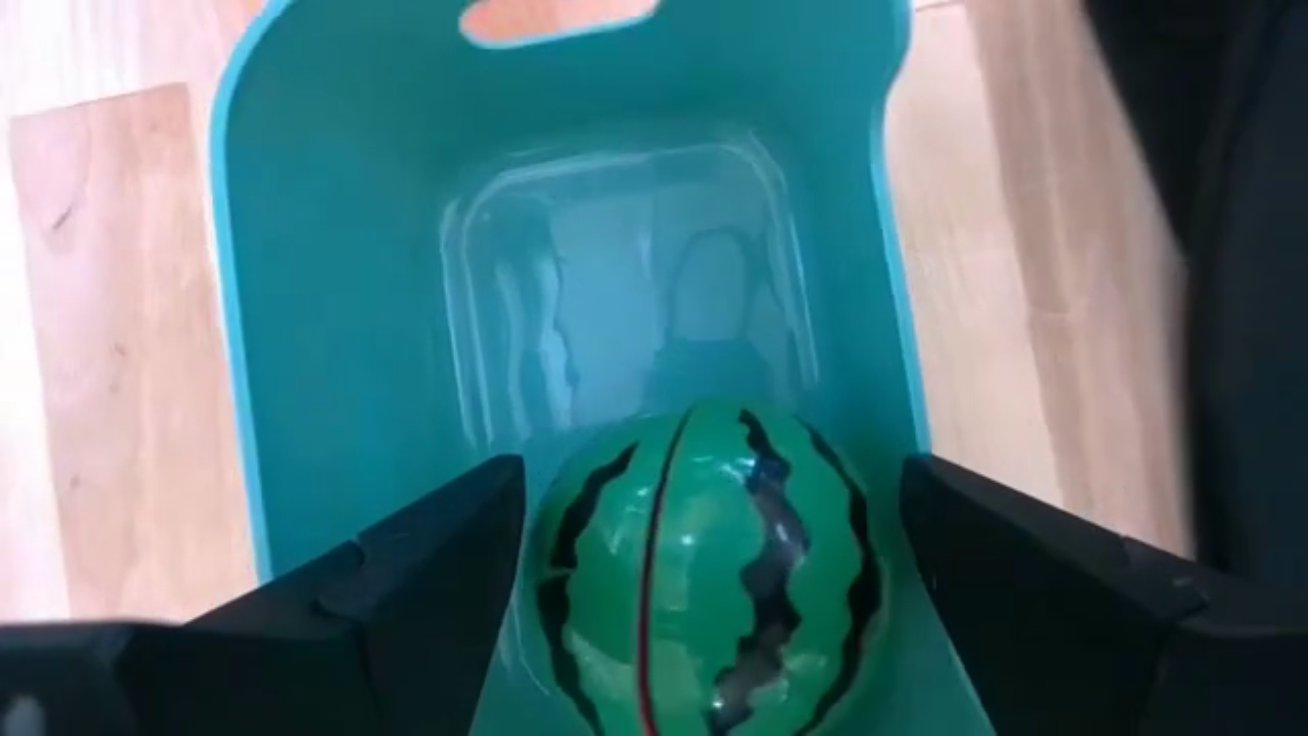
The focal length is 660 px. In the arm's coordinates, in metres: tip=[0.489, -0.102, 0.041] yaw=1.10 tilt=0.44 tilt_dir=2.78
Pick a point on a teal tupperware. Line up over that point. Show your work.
Teal tupperware: pixel (325, 307)
Where the gripper would land: (720, 489)
Error right in the picture ≈ -0.069 m
Error up in the picture ≈ 0.031 m
Picture right, in the arm's axes = (cos(yaw), sin(yaw)) = (cos(1.10), sin(1.10)) = (0.454, 0.891)
Picture up, in the arm's axes = (-sin(yaw), cos(yaw)) = (-0.891, 0.454)
Move = error right · picture right + error up · picture up = -0.069 · (0.454, 0.891) + 0.031 · (-0.891, 0.454) = (-0.059, -0.047) m
Target = tip + move = (0.489, -0.102) + (-0.059, -0.047) = (0.430, -0.149) m
Distance to move = √((-0.059)² + (-0.047)²) = 0.075 m
Lined up to begin with (within 0.02 m)? 0.075 ≥ 0.02, so no
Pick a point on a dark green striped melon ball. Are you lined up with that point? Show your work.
Dark green striped melon ball: pixel (712, 573)
Where the gripper would land: (720, 489)
Error right in the picture ≈ -0.002 m
Error up in the picture ≈ -0.010 m
Picture right, in the arm's axes = (cos(yaw), sin(yaw)) = (cos(1.10), sin(1.10)) = (0.454, 0.891)
Picture up, in the arm's axes = (-sin(yaw), cos(yaw)) = (-0.891, 0.454)
Move = error right · picture right + error up · picture up = -0.002 · (0.454, 0.891) + (-0.010) · (-0.891, 0.454) = (0.008, -0.006) m
Target = tip + move = (0.489, -0.102) + (0.008, -0.006) = (0.497, -0.108) m
Distance to move = √(0.008² + (-0.006)²) = 0.010 m
Lined up (within 0.02 m)? 0.010 < 0.02, so yes
